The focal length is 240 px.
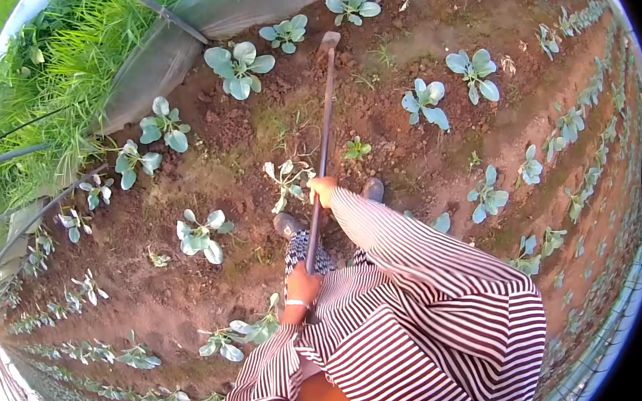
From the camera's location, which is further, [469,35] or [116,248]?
[116,248]

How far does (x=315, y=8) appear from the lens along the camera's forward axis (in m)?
0.983

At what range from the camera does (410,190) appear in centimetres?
124.2

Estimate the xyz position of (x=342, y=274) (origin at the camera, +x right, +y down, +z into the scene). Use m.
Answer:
(0.053, 0.176, 0.560)

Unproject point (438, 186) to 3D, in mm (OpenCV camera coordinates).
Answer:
(630, -60, 1199)

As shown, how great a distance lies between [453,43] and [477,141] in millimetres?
589

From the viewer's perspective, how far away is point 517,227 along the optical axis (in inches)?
47.30

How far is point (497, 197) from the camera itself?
1042mm

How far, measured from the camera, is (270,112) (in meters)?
1.164

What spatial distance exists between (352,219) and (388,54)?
3.390ft

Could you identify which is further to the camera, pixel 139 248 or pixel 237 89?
pixel 139 248

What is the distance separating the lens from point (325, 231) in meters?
1.261

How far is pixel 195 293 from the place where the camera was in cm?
125.8

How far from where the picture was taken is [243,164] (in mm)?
1193

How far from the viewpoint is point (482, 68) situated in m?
0.899

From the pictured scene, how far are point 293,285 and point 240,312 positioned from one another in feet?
3.288

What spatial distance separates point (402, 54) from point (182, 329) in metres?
2.140

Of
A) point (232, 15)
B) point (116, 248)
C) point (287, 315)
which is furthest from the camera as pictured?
point (116, 248)

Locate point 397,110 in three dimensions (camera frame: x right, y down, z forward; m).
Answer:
(0.388, -0.432, 1.105)

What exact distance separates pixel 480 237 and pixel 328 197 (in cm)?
123.3

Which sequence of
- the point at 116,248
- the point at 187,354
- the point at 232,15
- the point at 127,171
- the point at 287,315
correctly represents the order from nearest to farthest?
the point at 287,315, the point at 232,15, the point at 127,171, the point at 116,248, the point at 187,354

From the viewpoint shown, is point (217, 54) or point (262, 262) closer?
point (217, 54)

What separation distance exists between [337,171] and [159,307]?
142.9 cm
